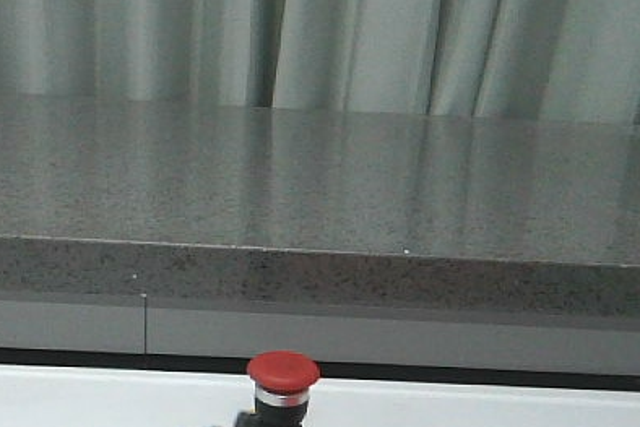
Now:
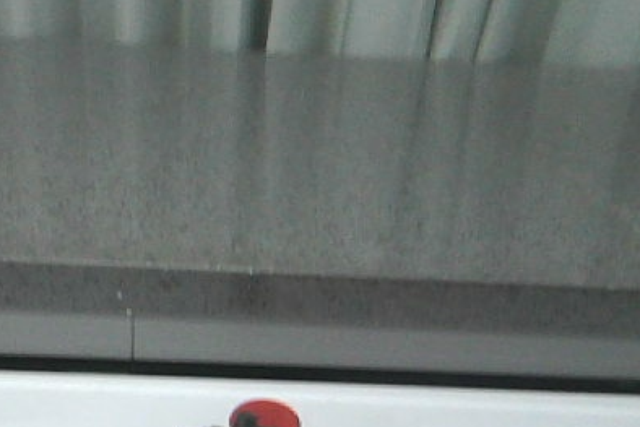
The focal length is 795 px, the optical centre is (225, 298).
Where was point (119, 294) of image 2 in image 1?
[134, 275]
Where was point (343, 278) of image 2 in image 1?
[357, 258]
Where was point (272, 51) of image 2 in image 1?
[277, 106]
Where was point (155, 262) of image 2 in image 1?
[170, 242]
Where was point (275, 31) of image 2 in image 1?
[280, 92]
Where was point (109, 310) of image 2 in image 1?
[123, 293]
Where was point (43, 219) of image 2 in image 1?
[59, 212]
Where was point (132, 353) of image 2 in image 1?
[145, 348]
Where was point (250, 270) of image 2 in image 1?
[265, 250]
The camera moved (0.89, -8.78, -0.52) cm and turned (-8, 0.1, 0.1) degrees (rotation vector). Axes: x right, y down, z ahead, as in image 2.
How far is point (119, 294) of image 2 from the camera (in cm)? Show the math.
In image 1: (134, 275)
Lens distortion: small
With the camera's turn undone = (134, 275) rotated by (8, -0.1, -0.1) degrees = (131, 163)
Disparity in y = 163 − 294 = -131 px
Pixels from centre = 163 − 298 = -135 px
Depth = (focal length × move down − pixels from centre × move ahead) / disparity = (795 × (-8.78) − (-135) × (-0.52)) / (-131) = (-6980.1 − 70.2) / (-131) = -7050.3 / (-131) = 53.8 cm
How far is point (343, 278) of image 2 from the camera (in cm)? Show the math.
In image 1: (357, 258)
Lens distortion: small
With the camera's turn undone = (357, 258) rotated by (8, -0.1, -0.1) degrees = (358, 145)
Disparity in y = 145 − 278 = -133 px
Pixels from centre = 145 − 298 = -153 px
Depth = (focal length × move down − pixels from centre × move ahead) / disparity = (795 × (-8.78) − (-153) × (-0.52)) / (-133) = (-6980.1 − 79.56) / (-133) = -7059.66 / (-133) = 53.1 cm
